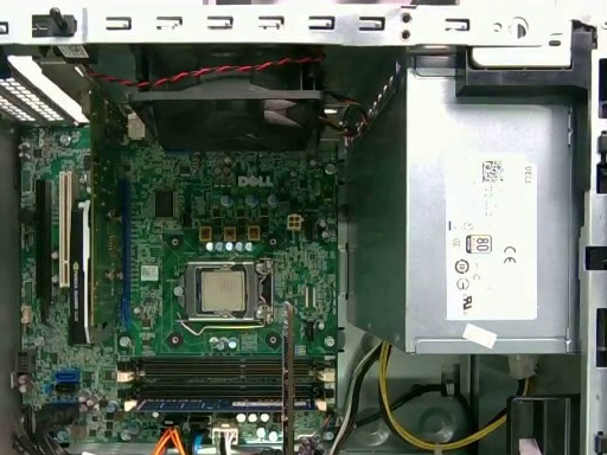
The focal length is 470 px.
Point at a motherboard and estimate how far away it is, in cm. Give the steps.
Position in the image: (166, 258)
Endpoints: (22, 268), (337, 276)
Apparent span = √((337 - 22)² + (276 - 268)²) = 315 px
Real span ≈ 24.1 cm
Distance = focal length · real span / apparent span = 470 · 24.1 / 315 = 36.0 cm
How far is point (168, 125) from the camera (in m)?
0.251
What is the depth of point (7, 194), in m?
0.345
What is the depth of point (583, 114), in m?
0.210
